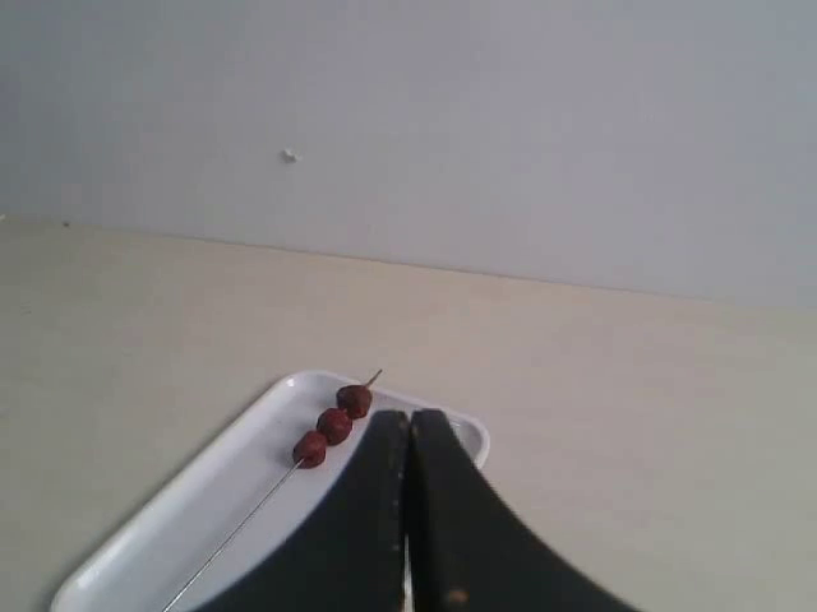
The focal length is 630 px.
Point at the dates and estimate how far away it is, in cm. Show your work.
Location: (336, 423)
Opposite edges: (324, 411), (345, 438)
Size in pixels = √((345 - 324)² + (438 - 411)²) = 34 px
Physical size ≈ 2.6 cm
Depth = focal length × physical size / size in pixels = 630 × 2.6 / 34 = 48.2 cm
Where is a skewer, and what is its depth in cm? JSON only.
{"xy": [309, 449], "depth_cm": 45.9}
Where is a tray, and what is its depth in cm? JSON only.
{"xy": [115, 548], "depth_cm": 41.7}
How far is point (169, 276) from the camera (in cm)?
74.9
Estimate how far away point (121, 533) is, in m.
0.424
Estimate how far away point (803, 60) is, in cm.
46.0
